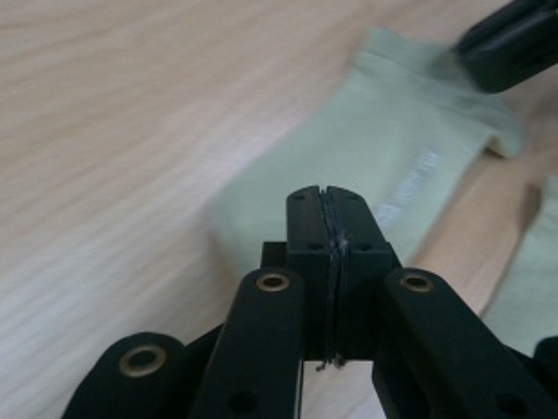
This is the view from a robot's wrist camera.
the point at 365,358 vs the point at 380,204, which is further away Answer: point at 380,204
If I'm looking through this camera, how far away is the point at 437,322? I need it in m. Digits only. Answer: 0.063
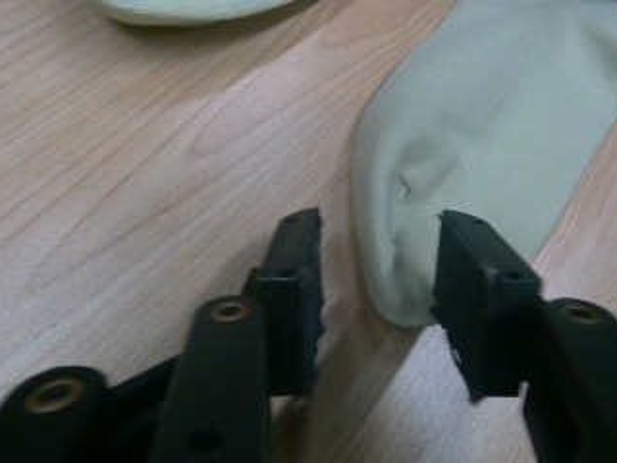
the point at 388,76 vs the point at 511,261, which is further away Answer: point at 388,76
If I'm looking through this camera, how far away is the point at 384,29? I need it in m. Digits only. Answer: 0.146
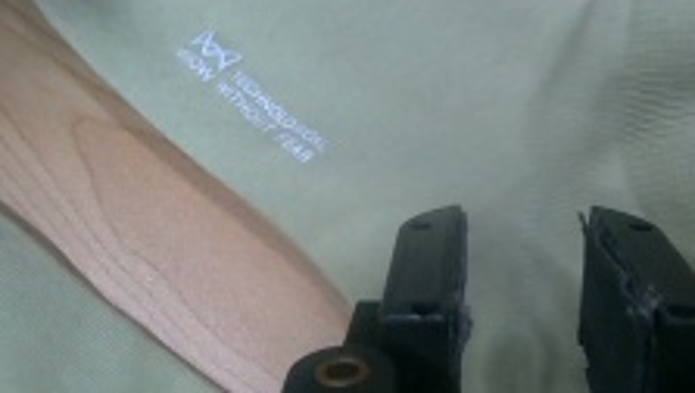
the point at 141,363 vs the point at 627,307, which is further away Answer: point at 141,363
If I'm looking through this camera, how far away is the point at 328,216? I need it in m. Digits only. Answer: 0.139
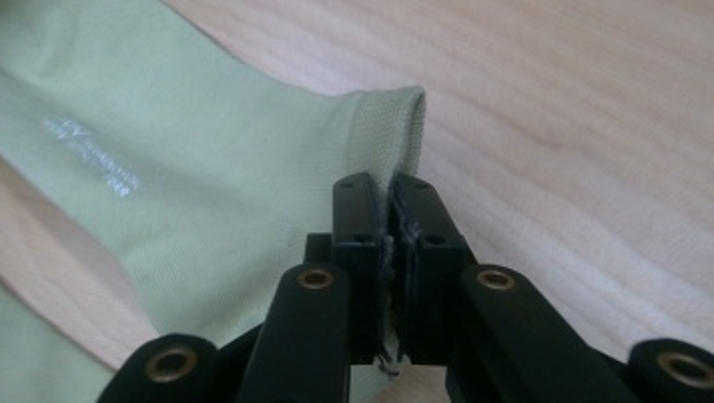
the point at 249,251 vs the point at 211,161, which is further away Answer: point at 211,161
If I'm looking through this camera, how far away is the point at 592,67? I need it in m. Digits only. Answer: 0.162
